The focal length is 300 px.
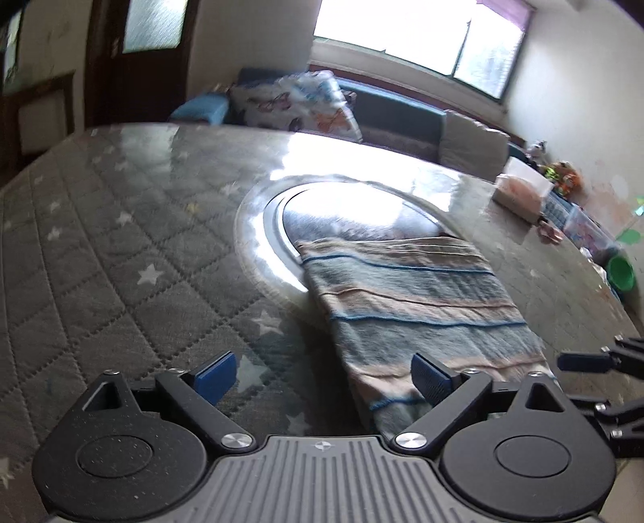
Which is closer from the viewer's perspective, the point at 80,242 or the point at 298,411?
the point at 298,411

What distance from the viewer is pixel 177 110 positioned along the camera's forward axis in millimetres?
1007

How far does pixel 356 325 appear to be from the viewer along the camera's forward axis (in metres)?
0.181

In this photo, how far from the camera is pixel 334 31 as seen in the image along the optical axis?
1.885 meters

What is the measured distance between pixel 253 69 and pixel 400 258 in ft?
5.993

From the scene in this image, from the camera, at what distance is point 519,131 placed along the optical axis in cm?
218.3

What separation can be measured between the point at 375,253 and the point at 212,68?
1942 millimetres

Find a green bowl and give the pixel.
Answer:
(621,274)

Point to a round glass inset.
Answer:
(273, 225)

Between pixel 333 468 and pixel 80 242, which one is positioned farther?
pixel 80 242

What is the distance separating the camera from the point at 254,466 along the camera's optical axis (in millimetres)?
51

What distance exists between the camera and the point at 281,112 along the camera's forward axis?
131.5 cm

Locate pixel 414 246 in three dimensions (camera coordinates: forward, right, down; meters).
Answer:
(0.275, 0.086, -0.034)

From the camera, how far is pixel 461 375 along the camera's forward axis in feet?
0.336

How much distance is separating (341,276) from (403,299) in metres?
0.049

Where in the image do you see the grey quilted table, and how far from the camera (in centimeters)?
(120, 241), 23.2 centimeters

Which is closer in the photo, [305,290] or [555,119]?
[305,290]

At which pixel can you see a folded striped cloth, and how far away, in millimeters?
(410, 305), 215 millimeters

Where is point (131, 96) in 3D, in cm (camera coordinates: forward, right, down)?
(152.8, -141.1, -136.3)

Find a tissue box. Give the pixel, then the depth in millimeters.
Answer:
(519, 193), 535 millimeters

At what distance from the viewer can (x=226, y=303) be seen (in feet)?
0.700

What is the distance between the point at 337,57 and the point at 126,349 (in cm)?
261.0
